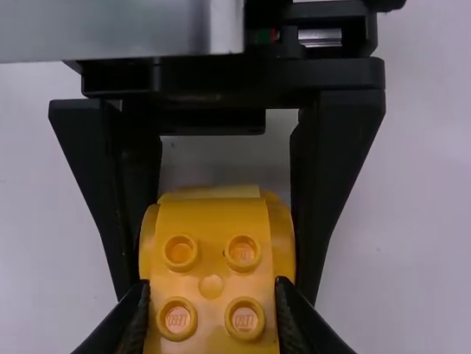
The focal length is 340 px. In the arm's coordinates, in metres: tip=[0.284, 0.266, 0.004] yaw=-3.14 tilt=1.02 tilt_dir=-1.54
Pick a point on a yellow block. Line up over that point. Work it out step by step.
Yellow block: at (215, 247)
Where the gripper would land: (214, 298)
Error right in the picture ≈ 0.001 m
Error up in the picture ≈ 0.011 m
Picture right, in the arm's axes = (cos(yaw), sin(yaw)) = (cos(-3.14), sin(-3.14)) = (-1.000, -0.002)
Picture up, in the arm's axes = (-sin(yaw), cos(yaw)) = (0.002, -1.000)
Move = error right * picture right + error up * picture up = 0.001 * (-1.000, -0.002) + 0.011 * (0.002, -1.000) = (-0.001, -0.011) m
Goal = tip + move = (0.284, 0.266) + (-0.001, -0.011) = (0.283, 0.255) m
Length of the move = sqrt((-0.001)^2 + (-0.011)^2) = 0.011 m
Lined up to begin with (within 0.02 m)? 0.011 < 0.02, so yes
